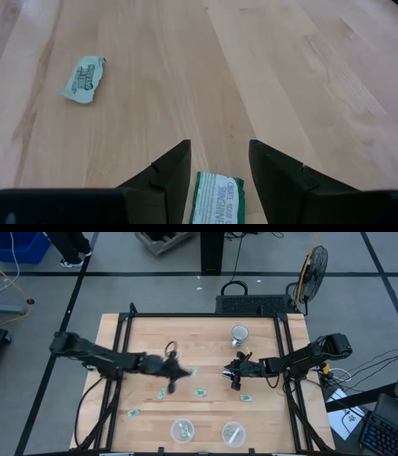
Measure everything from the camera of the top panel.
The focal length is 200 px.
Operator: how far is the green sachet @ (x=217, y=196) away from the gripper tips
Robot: 54 mm
